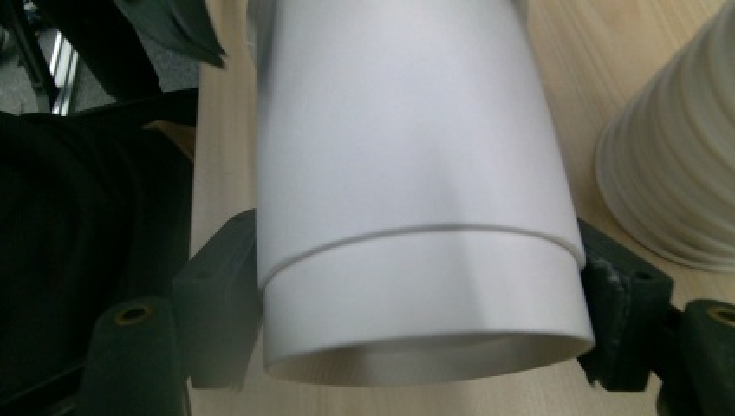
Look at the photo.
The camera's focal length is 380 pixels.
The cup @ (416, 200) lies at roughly 6 centimetres from the camera.
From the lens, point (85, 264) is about 21 centimetres away.
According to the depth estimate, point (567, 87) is 20 centimetres from the camera.
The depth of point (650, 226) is 15 centimetres.
